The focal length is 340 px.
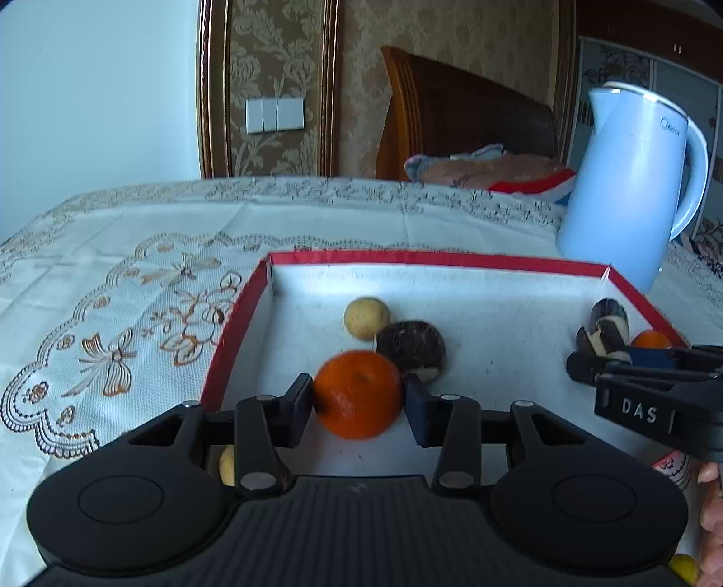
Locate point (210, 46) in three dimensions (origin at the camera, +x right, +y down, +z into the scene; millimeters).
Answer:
(-350, -604, 576)

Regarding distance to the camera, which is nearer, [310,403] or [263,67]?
[310,403]

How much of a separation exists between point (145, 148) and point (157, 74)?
0.194 metres

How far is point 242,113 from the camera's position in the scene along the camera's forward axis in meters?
0.735

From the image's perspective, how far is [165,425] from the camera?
8.2 centimetres

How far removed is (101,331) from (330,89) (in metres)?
0.931

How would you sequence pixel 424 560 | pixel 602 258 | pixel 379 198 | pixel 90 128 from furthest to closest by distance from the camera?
pixel 90 128
pixel 379 198
pixel 602 258
pixel 424 560

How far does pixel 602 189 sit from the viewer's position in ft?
0.944

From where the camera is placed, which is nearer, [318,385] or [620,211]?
[318,385]

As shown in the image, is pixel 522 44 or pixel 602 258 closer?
pixel 602 258

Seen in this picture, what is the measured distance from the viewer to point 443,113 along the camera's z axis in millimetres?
1122

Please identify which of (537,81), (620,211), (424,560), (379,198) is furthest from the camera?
(537,81)

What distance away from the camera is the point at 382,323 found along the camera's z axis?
0.201 meters

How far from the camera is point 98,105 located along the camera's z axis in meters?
0.534

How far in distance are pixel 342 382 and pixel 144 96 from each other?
0.863m

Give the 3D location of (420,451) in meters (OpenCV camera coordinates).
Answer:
(0.030, 0.073, 0.151)

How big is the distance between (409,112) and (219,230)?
91.7cm

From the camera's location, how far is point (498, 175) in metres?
1.066

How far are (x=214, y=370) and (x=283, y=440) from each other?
6.2 cm

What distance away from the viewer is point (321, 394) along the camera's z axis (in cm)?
13.8

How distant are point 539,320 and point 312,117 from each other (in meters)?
0.884

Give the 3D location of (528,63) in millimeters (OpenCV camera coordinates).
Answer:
(1110, -1539, 1582)

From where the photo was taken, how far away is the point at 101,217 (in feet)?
1.311
